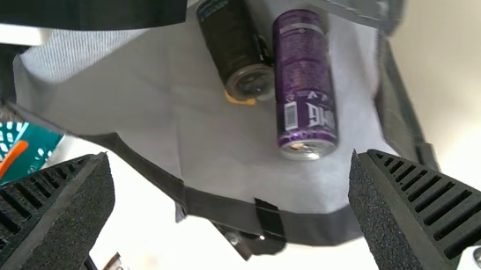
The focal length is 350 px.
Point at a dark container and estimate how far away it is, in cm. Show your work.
Position in the image: (233, 42)
Opposite edges: (211, 56), (258, 36)
Size in the image = sqrt((258 - 211)^2 + (56 - 36)^2) = 51 px
Real size: about 5.8 cm
Distance = focal length * real size / size in the image = 350 * 5.8 / 51 = 39.8 cm
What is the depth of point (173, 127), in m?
0.316
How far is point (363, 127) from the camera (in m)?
0.354
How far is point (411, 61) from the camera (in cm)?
35.4
